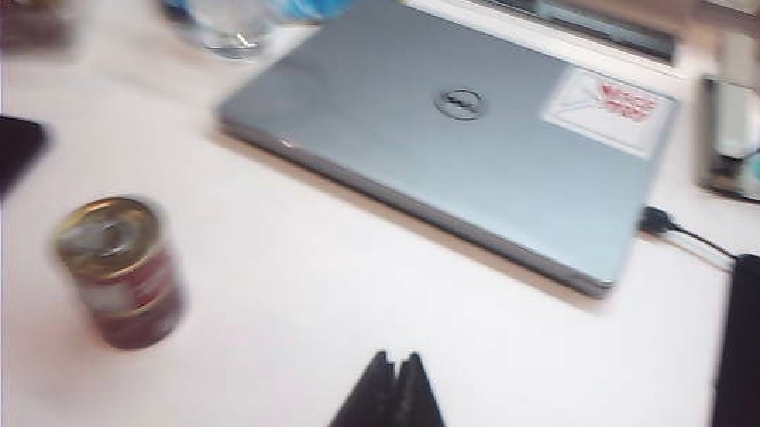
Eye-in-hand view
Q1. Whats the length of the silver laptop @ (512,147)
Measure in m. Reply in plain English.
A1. Looks like 0.311m.

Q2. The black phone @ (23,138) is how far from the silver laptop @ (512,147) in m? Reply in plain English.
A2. It comes to 0.352m.

